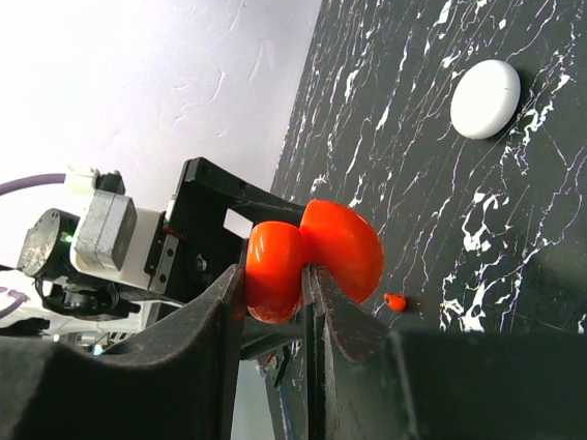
Work out how far the point at 368,321 is from the point at 241,386.
A. 279.5 cm
B. 152.2 cm
C. 82.8 cm
C. 82.8 cm
What's the camera depth reading for the point at 241,386?
A. 13.8 cm
B. 25.2 cm
C. 84.2 cm
D. 46.0 cm
C. 84.2 cm
How far is the point at 406,197 from me, looking through this camera?
A. 35.3 cm
B. 17.5 cm
A. 35.3 cm
The point at 368,321 and the point at 574,315: which of them is farther from the lens?
A. the point at 368,321
B. the point at 574,315
B. the point at 574,315
camera to the point at 83,246 distance pls
A. 38.7 cm
B. 24.0 cm
B. 24.0 cm
checking depth order, the point at 193,7 or the point at 388,232 nearer the camera?
A. the point at 193,7
B. the point at 388,232
B. the point at 388,232
